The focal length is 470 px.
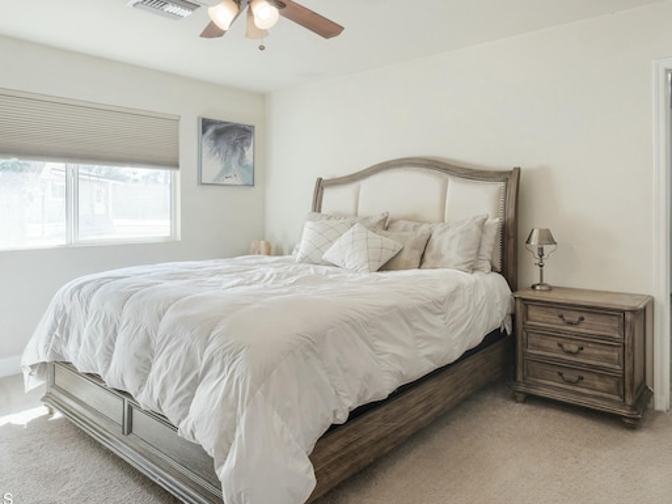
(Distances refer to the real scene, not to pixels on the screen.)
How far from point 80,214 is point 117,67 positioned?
129cm

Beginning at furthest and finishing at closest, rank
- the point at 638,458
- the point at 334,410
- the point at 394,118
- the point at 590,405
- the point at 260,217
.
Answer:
the point at 260,217 > the point at 394,118 > the point at 590,405 > the point at 638,458 > the point at 334,410

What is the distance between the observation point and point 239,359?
5.20 ft

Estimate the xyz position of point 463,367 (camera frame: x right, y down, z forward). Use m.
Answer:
(0.72, 0.66, 2.69)

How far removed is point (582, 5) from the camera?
2888 mm

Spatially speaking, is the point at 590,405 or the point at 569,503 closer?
the point at 569,503

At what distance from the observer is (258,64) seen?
13.5ft

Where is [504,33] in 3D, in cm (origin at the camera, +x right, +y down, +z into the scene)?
(121, -157, 334)

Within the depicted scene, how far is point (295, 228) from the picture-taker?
4.99 meters

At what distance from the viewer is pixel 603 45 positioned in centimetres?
303

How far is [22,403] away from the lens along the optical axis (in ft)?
9.81

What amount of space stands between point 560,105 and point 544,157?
0.36 meters

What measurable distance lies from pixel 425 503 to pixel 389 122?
3.11m

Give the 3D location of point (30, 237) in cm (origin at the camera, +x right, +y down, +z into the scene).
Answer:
(-243, -12, 376)

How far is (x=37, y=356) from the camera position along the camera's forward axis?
8.77 ft

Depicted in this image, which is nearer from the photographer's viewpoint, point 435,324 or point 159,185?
point 435,324

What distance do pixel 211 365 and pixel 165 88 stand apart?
3504 mm

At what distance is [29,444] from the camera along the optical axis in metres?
2.43

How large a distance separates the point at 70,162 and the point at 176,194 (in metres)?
0.99

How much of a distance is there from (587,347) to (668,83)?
170 cm

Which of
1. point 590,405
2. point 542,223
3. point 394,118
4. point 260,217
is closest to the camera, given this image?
point 590,405

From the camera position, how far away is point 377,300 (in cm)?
220

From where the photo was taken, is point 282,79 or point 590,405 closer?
point 590,405
